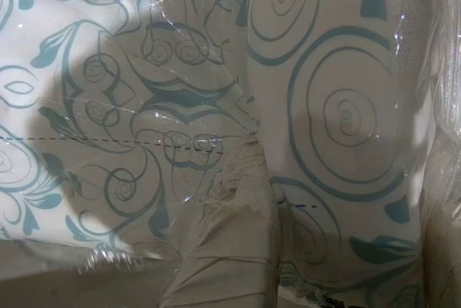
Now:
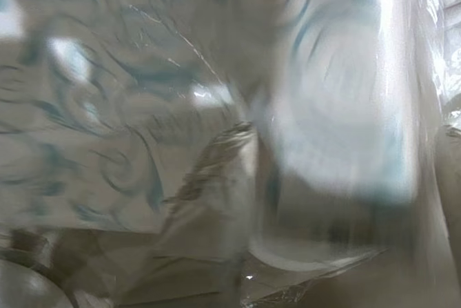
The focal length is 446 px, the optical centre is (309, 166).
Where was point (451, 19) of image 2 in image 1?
out of view
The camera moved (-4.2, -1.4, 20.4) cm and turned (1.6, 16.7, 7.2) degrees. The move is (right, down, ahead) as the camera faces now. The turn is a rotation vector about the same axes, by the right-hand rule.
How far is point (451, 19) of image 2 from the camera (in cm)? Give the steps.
In image 1: out of view, so can't triangulate
Depth by eye ~ 19.1 cm
